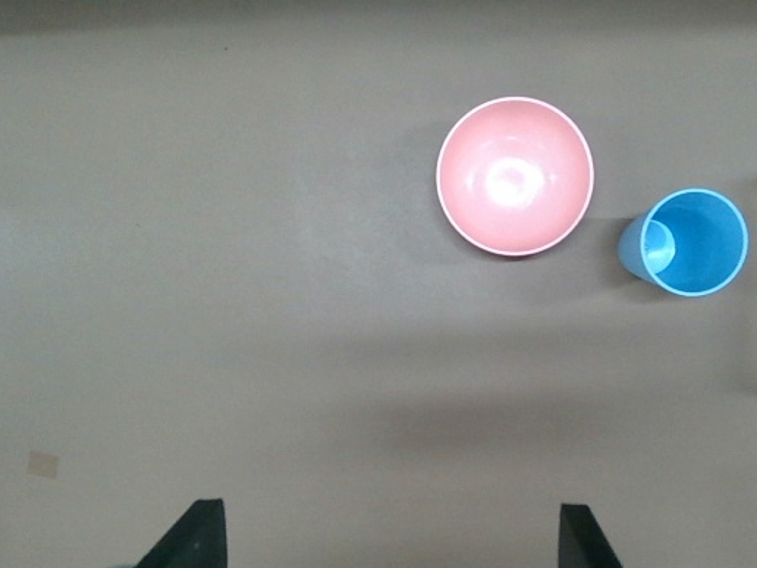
**For the fingers to point straight at the empty pink bowl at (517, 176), how much horizontal and vertical travel is needed? Give it in m.**
right: 0.090 m, up: 0.139 m

**For the fingers to point straight at the empty blue cup, how much horizontal and vertical travel is needed? Give it in m.**
right: 0.241 m, up: 0.079 m

**Is the empty pink bowl beyond where the jaws end up after a 0.3 m advance along their pointing direction? (Y/N)**
Y

**The empty blue cup: how far in front of the fingers, along the direction the hand points? Give it in m.**
roughly 0.354 m

